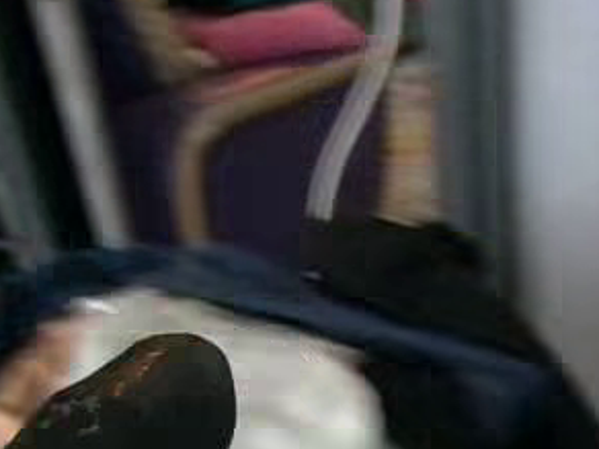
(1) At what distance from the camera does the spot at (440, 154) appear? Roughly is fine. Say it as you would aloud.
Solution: Eighty-eight centimetres
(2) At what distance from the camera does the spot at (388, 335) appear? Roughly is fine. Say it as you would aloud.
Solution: Thirty-five centimetres
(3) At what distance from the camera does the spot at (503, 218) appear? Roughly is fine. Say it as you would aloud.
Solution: Ninety centimetres
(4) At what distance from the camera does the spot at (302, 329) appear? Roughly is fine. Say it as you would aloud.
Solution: Thirty-six centimetres
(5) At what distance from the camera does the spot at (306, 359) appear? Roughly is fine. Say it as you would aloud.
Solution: Thirty-one centimetres
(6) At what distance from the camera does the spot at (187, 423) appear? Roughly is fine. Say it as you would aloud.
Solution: Nine centimetres
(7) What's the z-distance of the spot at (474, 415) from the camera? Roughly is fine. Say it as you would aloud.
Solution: Thirty-three centimetres
